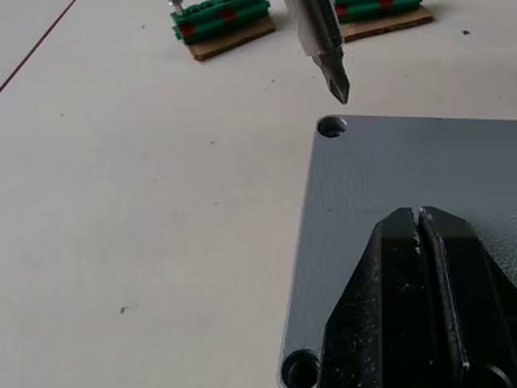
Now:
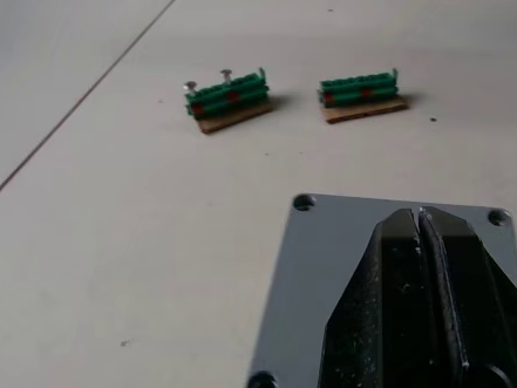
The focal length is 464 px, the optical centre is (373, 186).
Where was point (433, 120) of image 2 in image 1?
[465, 33]
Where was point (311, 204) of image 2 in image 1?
[341, 129]
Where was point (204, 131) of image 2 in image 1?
[197, 58]
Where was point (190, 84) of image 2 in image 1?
[176, 0]
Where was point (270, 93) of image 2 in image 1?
[271, 9]
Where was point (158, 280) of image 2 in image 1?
[157, 234]
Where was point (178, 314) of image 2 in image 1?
[184, 273]
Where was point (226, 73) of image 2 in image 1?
out of view
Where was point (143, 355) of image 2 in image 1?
[147, 323]
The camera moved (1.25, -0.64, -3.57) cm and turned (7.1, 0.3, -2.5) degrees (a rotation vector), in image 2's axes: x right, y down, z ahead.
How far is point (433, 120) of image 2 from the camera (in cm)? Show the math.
Match in image 1: (465, 33)
Lens distortion: small
Without the rotation = (465, 33) rotated by (-7.1, -0.3, 2.5) degrees = (465, 99)
Parallax in x = 465 - 433 = 32 px
Pixels from centre = 465 - 373 = 92 px
Depth = (focal length × move right - pixels from centre × move ahead) / parallax = (464 × 1.25 - 92 × (-3.57)) / 32 = (580 - (-328.44)) / 32 = 908.44 / 32 = 28.4 cm
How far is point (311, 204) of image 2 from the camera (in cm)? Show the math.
Match in image 1: (341, 129)
Lens distortion: small
Without the rotation = (341, 129) rotated by (-7.1, -0.3, 2.5) degrees = (340, 185)
Parallax in x = 340 - 311 = 29 px
Pixels from centre = 340 - 373 = -33 px
Depth = (focal length × move right - pixels from centre × move ahead) / parallax = (464 × 1.25 - (-33) × (-3.57)) / 29 = (580 - 117.81) / 29 = 462.19 / 29 = 15.9 cm
